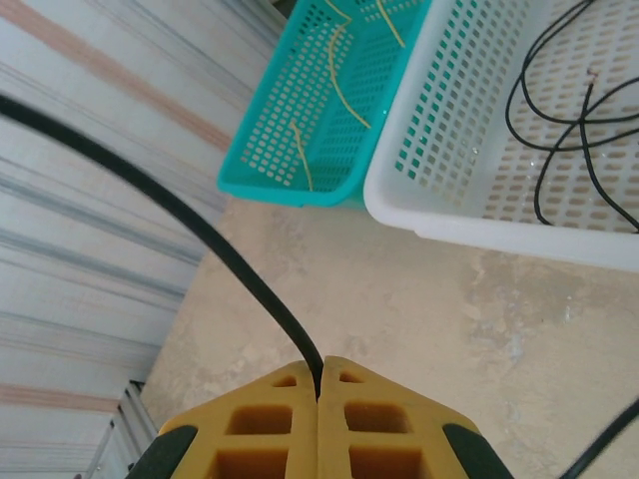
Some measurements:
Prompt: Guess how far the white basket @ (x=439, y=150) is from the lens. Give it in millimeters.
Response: I'd say 330 millimeters.

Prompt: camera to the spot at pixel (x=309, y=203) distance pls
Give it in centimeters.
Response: The depth is 35.3 centimeters.

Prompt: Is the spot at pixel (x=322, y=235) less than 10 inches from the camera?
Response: no

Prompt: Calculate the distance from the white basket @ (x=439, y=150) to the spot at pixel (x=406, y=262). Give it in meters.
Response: Around 0.113 meters.

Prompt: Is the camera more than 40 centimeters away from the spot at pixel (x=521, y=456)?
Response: no

